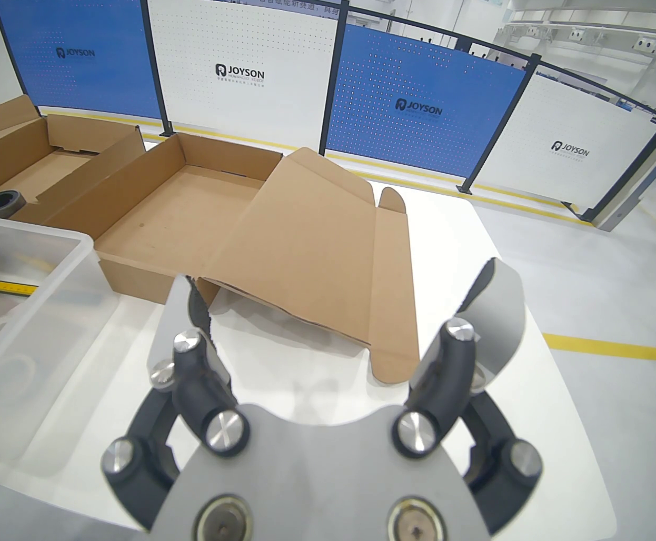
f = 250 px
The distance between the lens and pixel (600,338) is 140.6 cm.
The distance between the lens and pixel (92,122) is 44.1 cm.
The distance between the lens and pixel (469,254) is 46.2 cm.
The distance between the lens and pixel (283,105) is 212.4 cm.
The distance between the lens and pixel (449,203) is 57.3 cm.
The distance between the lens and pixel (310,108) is 212.1 cm.
